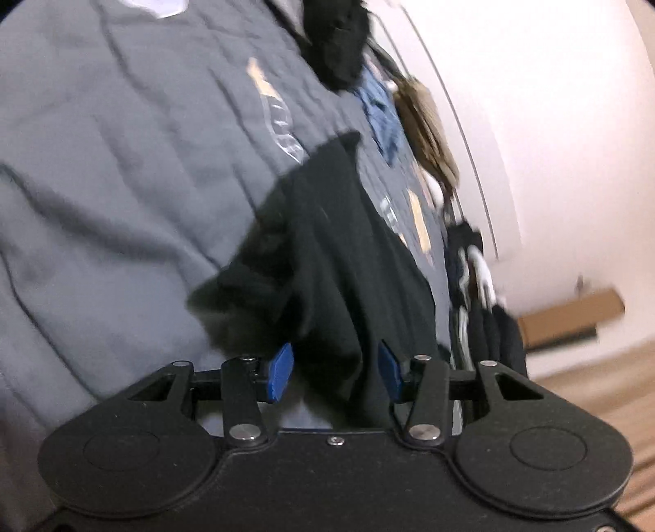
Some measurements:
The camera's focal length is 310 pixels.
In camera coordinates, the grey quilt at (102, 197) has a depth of 0.10 m.
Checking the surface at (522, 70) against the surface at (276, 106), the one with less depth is the surface at (276, 106).
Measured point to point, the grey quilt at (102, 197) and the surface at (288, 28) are 0.38 m apart.
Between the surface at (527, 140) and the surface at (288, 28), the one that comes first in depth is the surface at (288, 28).
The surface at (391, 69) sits 1.34 m from the camera.
